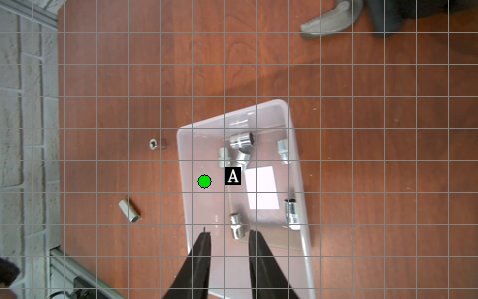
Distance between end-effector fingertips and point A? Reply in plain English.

The fingertips are 10.1 centimetres from point A.

